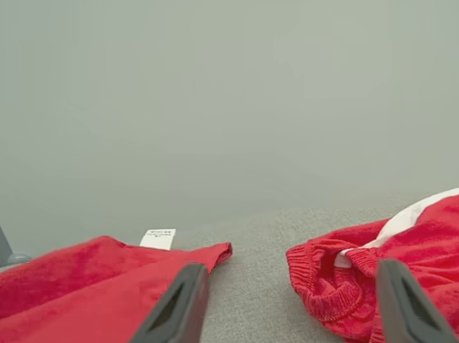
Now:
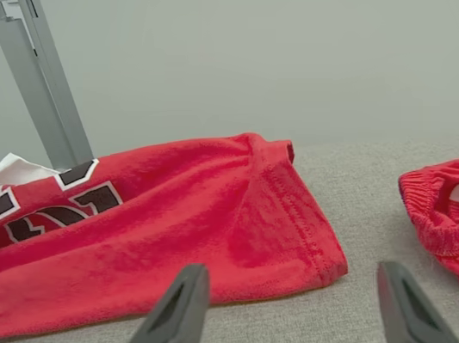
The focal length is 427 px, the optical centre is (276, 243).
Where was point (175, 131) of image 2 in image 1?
[94, 216]
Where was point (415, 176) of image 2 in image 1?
[298, 251]
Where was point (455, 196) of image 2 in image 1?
[338, 263]
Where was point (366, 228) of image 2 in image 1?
[264, 299]
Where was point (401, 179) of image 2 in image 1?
[288, 253]
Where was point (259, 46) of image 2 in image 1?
[170, 131]
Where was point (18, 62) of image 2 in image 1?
out of view
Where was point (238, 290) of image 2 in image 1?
out of view
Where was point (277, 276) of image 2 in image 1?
out of view
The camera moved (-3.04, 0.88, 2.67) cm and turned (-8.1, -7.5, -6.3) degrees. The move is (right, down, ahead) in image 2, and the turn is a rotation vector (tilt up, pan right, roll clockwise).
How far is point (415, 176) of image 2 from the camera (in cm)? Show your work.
Match in image 1: (298, 251)
Lens distortion: small
Corrected for the turn = (298, 251) rotated by (8.1, 7.5, 6.3) degrees = (357, 196)
Parallax in x = 357 - 415 = -58 px
Pixels from centre = 357 - 276 = 81 px
Depth = (focal length * move right - pixels from centre * move ahead) / parallax = (427 * (-3.04) - 81 * 2.67) / (-58) = (-1298.08 - 216.27) / (-58) = -1514.35 / (-58) = 26.1 cm
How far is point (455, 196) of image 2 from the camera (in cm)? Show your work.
Match in image 1: (338, 263)
Lens distortion: small
Corrected for the turn = (338, 263) rotated by (8.1, 7.5, 6.3) degrees = (397, 212)
Parallax in x = 397 - 455 = -58 px
Pixels from centre = 397 - 276 = 121 px
Depth = (focal length * move right - pixels from centre * move ahead) / parallax = (427 * (-3.04) - 121 * 2.67) / (-58) = (-1298.08 - 323.07) / (-58) = -1621.15 / (-58) = 28.0 cm
